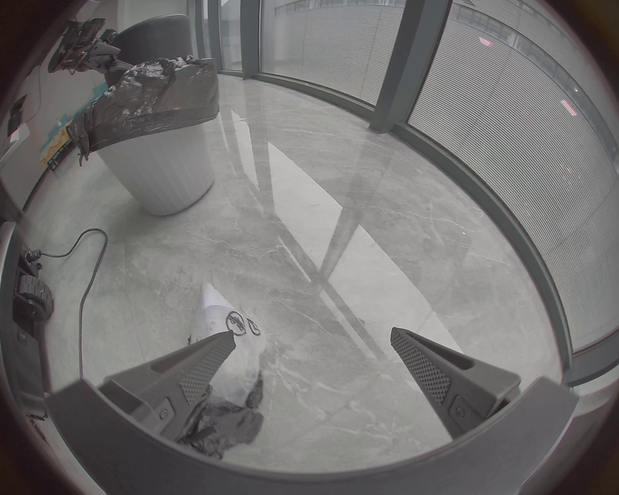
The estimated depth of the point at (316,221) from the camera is 294 millimeters.
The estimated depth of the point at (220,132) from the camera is 446 millimeters.
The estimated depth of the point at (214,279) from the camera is 228 millimeters.
